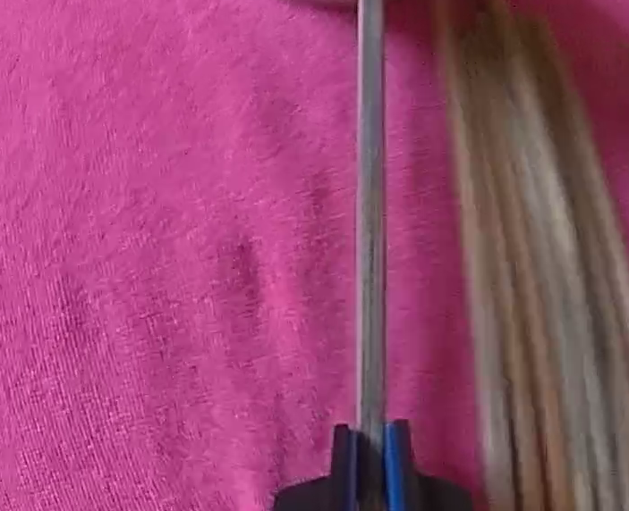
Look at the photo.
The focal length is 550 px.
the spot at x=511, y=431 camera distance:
13.5 cm
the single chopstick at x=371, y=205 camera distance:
13.1 cm
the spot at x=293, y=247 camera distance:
13.9 cm
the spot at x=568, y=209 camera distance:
14.7 cm
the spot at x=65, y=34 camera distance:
14.4 cm
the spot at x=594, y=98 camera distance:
16.1 cm
